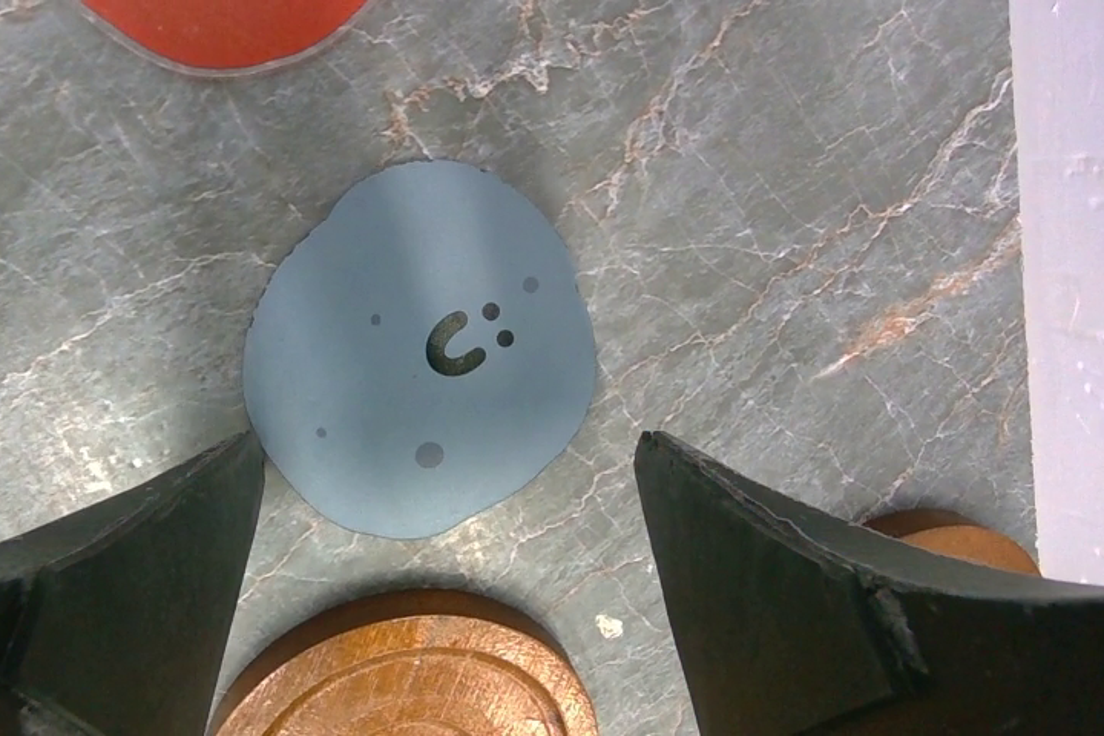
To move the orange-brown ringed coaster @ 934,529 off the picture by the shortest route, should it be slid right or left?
right
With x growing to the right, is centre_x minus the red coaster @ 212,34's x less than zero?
no
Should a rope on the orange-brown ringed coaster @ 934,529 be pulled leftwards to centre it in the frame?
yes
